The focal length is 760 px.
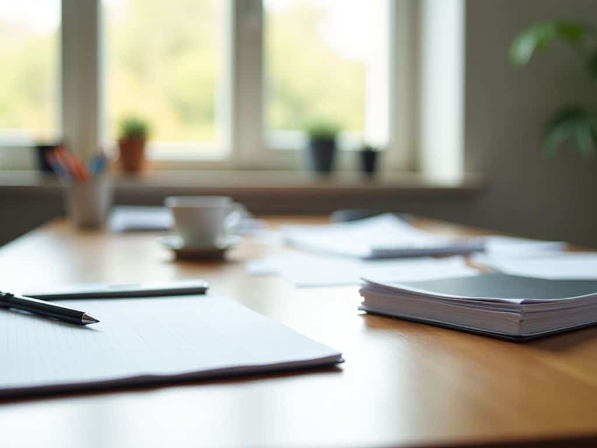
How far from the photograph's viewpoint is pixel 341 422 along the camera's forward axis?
39cm

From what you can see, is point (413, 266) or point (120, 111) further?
point (120, 111)

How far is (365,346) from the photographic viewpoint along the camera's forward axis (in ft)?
1.87

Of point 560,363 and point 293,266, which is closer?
point 560,363

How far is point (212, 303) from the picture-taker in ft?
2.38

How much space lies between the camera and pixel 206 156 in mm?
2594

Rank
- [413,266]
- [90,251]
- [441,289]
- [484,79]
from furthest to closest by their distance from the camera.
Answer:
[484,79], [90,251], [413,266], [441,289]

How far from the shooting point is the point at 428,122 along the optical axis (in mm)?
2624

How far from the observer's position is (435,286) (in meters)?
0.71

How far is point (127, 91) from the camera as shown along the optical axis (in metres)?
2.56

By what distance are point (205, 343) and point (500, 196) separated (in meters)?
2.11

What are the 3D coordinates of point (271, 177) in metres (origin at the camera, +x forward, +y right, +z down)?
(2.51, -0.09, -0.15)

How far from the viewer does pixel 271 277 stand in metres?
0.95

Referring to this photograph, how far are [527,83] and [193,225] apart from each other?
5.45ft

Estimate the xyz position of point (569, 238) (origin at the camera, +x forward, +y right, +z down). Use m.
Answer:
(2.60, 0.94, 0.05)

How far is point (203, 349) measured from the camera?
53cm

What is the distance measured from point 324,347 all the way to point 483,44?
6.87 feet

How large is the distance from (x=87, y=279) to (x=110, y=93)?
174 centimetres

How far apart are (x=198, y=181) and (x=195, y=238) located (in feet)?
3.92

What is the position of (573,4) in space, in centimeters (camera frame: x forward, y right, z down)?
(251, 92, -73)

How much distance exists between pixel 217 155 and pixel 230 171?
7 centimetres

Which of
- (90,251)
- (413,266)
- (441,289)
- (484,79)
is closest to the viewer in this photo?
(441,289)
